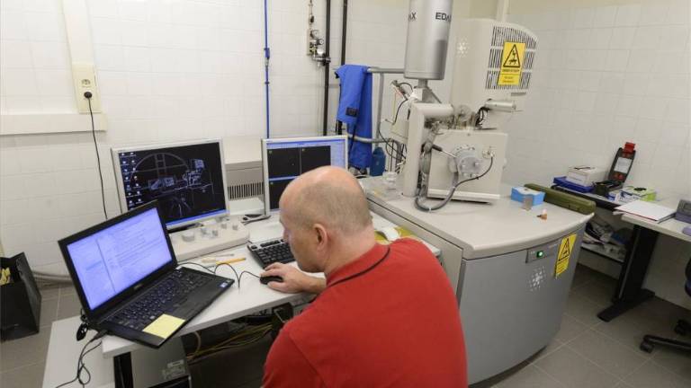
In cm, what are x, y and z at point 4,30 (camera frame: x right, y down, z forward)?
(-197, -94, 229)

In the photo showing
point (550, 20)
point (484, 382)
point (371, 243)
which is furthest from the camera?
point (550, 20)

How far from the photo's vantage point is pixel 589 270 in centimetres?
331

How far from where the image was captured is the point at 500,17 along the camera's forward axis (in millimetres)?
3660

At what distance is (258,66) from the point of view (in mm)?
3102

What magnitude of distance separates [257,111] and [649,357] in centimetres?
311

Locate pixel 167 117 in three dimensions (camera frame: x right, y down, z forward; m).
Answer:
(-1.29, -0.56, 2.87)

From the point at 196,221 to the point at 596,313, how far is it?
2675mm

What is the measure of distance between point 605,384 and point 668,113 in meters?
1.86

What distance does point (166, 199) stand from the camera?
5.41ft

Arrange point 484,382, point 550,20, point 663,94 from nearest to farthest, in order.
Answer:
point 484,382
point 663,94
point 550,20

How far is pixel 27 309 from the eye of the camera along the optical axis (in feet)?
7.36

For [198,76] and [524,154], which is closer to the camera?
[198,76]

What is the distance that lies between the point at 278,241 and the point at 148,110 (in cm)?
169

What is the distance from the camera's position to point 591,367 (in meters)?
2.24

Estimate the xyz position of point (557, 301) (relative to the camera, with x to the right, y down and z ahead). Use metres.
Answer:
(1.14, 0.58, 2.14)

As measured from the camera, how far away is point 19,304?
2223mm

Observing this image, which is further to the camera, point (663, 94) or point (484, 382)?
point (663, 94)

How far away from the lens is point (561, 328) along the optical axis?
2.57 meters

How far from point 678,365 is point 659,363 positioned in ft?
0.35

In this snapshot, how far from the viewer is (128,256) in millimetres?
1344

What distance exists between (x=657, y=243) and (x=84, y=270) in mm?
3515

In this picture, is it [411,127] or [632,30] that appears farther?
[632,30]
